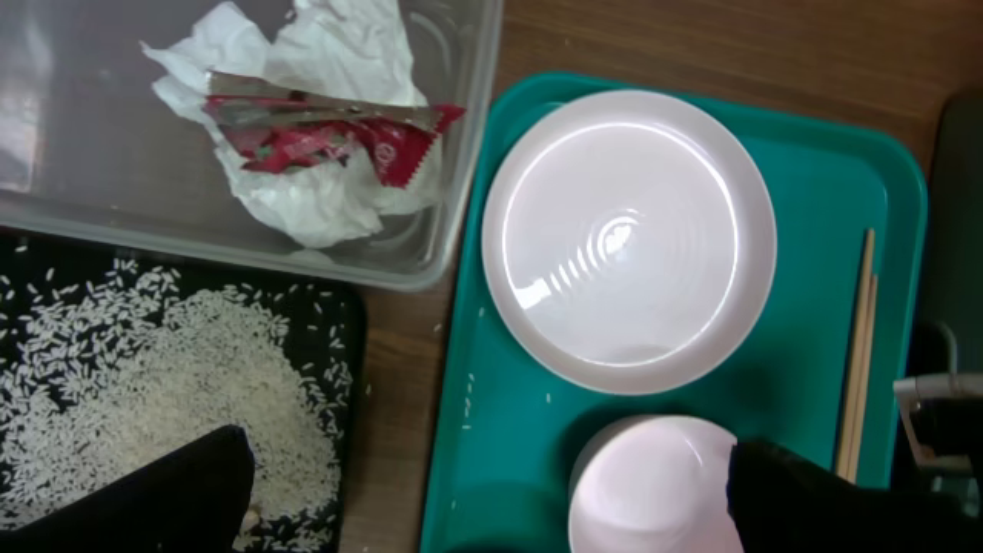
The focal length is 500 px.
Question: How far to go forward till I'm level with the teal tray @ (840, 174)?
Answer: Approx. 26.9 centimeters.

Question: After going 50 centimeters forward, am I still short of the white napkin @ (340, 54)?
Answer: No.

Question: Before grasping the white napkin, what lateral and vertical alignment move is needed?
Answer: Left: 8.0 centimeters, up: 6.3 centimeters.

Question: Can you confirm the teal tray lies to the right of the end effector?
Answer: Yes.

